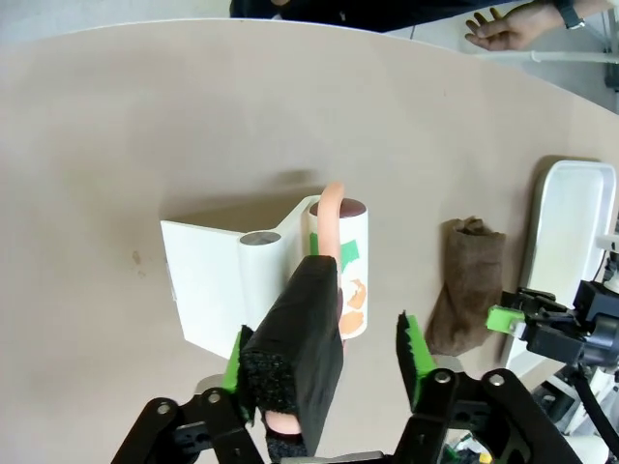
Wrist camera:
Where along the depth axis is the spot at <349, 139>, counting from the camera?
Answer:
279 millimeters
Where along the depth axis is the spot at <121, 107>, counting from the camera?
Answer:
201 millimeters
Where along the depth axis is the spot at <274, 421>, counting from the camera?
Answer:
126 millimeters
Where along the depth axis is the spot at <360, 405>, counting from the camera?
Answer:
394 millimeters
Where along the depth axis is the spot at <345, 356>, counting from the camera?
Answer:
353 millimeters
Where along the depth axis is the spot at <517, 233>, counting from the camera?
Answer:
416 millimeters
